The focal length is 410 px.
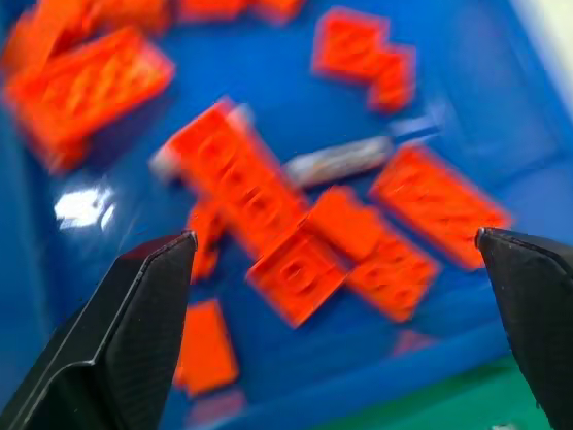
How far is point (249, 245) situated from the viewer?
15.9 cm

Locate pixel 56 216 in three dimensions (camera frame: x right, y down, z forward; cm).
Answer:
(-9.1, 0.0, 15.7)

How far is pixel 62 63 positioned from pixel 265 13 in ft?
0.319

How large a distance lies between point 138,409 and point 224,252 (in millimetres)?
100

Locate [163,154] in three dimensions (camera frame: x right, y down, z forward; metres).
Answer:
(-0.050, -0.025, 0.164)

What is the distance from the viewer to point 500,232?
0.323 feet

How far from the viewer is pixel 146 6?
180mm

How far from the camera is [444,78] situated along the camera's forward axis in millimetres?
199

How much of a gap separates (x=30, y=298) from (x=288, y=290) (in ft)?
0.310

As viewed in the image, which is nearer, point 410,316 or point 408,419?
point 408,419

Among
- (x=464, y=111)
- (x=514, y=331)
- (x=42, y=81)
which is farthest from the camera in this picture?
(x=464, y=111)

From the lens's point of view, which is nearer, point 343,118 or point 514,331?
point 514,331

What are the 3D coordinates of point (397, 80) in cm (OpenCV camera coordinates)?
(5.3, -6.4, 19.6)

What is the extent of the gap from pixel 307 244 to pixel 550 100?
115 mm

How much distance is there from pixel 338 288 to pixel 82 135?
12.0cm

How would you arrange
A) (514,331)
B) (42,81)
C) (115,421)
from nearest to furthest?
(115,421)
(514,331)
(42,81)

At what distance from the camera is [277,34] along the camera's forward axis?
0.199 meters

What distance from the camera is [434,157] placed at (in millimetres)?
194

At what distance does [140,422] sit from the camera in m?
0.065

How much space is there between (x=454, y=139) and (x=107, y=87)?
0.159 m

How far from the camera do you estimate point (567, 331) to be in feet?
0.231

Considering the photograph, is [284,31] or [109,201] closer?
[109,201]

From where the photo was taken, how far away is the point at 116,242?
160mm
